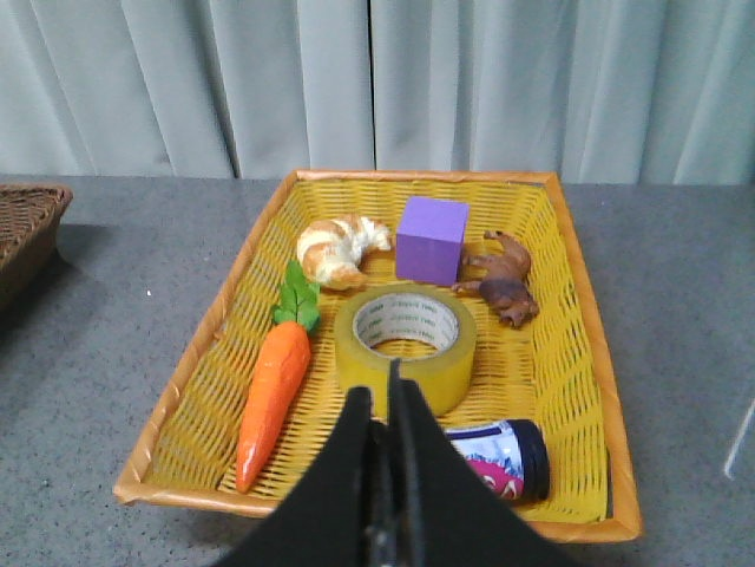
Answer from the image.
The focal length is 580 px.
left or right from the gripper to the yellow woven basket seen at column 546, row 372: Right
claw tip to the toy carrot seen at column 284, row 354 distance: 0.342 m
the tape seen at column 409, row 312 lateral side vs the fingertips: Right
depth of the tape seen at column 409, row 312: 0.487 m
the yellow woven basket seen at column 546, row 372 forward separation from the gripper tips along the gripper's pointing direction: 0.296 m
